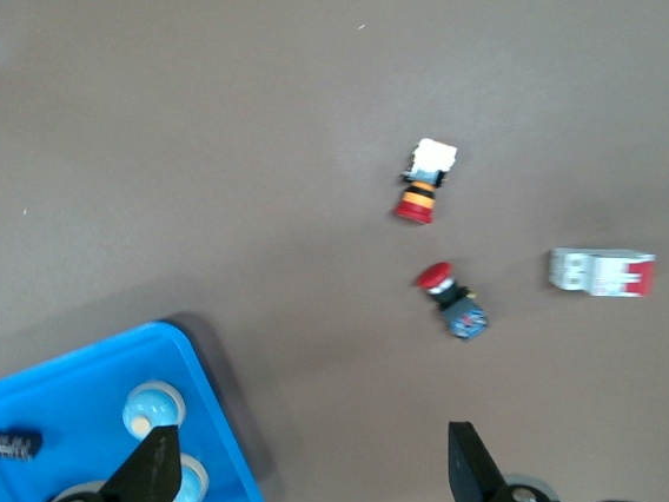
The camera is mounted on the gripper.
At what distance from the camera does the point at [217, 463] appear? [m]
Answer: 0.527m.
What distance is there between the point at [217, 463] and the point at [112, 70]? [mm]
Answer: 445mm.
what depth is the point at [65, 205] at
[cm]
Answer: 49.3cm.
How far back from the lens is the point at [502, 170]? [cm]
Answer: 45.7cm.
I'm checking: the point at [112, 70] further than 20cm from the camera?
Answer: Yes.
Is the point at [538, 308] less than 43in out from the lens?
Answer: Yes.
